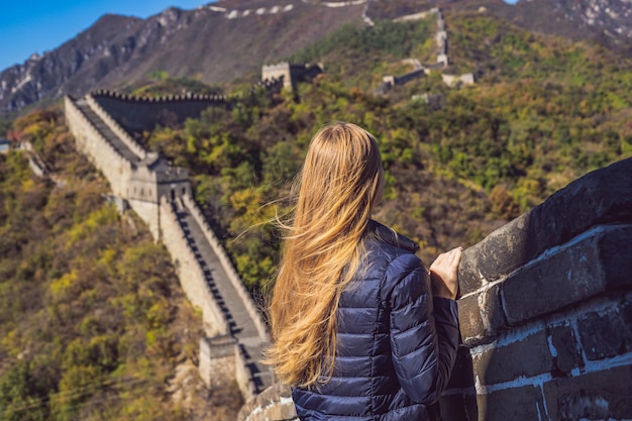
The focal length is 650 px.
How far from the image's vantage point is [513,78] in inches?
1893

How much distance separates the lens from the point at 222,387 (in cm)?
1531

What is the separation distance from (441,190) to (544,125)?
11555mm

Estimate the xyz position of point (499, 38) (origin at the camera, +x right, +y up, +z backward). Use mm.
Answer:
(15853, 14848, -56062)

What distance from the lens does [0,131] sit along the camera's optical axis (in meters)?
40.4

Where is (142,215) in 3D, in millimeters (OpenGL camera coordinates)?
(-5895, -172, -22062)

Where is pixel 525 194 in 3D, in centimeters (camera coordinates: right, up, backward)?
(921, 71, -2850)

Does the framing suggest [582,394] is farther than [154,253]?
No

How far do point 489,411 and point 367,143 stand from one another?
1.18m

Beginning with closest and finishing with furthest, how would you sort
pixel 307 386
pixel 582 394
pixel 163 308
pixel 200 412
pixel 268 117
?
pixel 582 394 < pixel 307 386 < pixel 200 412 < pixel 163 308 < pixel 268 117

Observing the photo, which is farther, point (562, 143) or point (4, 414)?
point (562, 143)

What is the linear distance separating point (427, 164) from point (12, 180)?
18526 mm

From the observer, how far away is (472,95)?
4191 centimetres

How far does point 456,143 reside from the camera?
3362 centimetres

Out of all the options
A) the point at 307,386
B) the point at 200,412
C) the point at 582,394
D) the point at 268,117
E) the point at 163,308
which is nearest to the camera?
the point at 582,394

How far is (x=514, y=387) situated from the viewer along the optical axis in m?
2.44

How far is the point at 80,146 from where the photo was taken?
27.6 meters

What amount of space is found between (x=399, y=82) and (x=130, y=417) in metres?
35.4

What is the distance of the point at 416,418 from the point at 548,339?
531mm

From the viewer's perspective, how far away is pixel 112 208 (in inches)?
914

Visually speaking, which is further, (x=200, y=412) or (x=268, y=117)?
(x=268, y=117)

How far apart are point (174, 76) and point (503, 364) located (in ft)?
258

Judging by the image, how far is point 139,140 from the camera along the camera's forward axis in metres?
27.1
